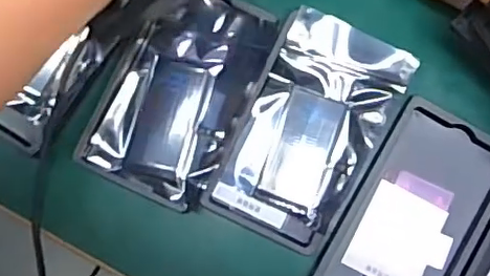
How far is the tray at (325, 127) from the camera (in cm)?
43.5
